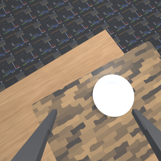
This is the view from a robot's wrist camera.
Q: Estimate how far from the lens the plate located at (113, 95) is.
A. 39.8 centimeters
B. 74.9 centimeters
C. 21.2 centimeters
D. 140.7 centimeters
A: A. 39.8 centimeters
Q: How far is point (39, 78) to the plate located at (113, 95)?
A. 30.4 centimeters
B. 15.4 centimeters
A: A. 30.4 centimeters
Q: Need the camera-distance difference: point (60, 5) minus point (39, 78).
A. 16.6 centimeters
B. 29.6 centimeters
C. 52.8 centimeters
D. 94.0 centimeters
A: D. 94.0 centimeters
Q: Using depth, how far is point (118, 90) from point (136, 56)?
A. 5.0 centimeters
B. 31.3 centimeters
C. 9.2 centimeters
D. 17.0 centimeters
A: D. 17.0 centimeters
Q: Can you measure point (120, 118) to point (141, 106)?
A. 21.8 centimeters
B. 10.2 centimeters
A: B. 10.2 centimeters
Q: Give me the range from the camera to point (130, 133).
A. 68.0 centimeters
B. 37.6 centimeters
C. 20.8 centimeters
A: B. 37.6 centimeters
